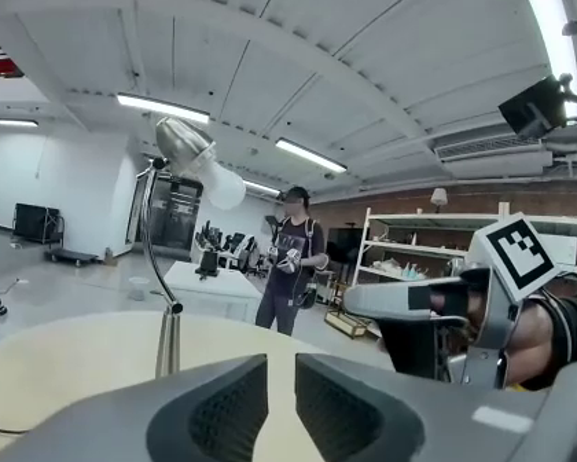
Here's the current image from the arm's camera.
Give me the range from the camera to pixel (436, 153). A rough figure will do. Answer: 2.3 m.
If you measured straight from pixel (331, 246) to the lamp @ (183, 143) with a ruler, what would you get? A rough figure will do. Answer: 4.5 m.
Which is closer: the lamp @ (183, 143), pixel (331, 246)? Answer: The lamp @ (183, 143).
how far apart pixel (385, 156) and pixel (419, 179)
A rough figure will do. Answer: 0.8 m.
